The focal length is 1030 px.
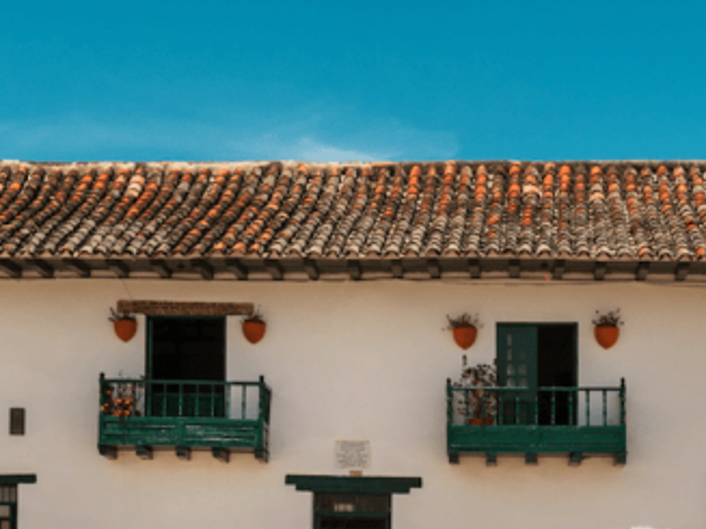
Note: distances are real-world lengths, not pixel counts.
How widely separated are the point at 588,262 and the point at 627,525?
336 cm

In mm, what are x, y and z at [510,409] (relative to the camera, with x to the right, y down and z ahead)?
(2011, 1847, 13063)

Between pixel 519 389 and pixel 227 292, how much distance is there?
158 inches

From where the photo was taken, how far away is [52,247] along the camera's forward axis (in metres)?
13.2

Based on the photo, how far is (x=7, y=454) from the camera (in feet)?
44.6

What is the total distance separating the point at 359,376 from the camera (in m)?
13.4

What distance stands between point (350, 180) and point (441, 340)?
10.9ft

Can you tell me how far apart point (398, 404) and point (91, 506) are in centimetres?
425

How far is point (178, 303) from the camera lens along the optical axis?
13614 millimetres

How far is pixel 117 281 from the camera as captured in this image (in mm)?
13759

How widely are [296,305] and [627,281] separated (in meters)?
4.27

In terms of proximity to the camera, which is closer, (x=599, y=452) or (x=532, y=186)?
(x=599, y=452)

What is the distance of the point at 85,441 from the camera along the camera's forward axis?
13496mm

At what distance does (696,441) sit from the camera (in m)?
12.9

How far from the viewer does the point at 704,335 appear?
515 inches

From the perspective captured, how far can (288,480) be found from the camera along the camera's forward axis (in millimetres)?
13241

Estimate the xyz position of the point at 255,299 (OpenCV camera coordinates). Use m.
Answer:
(-1.28, 0.46, 13.60)

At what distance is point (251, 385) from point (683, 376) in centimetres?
550

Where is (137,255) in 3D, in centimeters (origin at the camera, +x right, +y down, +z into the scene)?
(-268, -10, 1289)
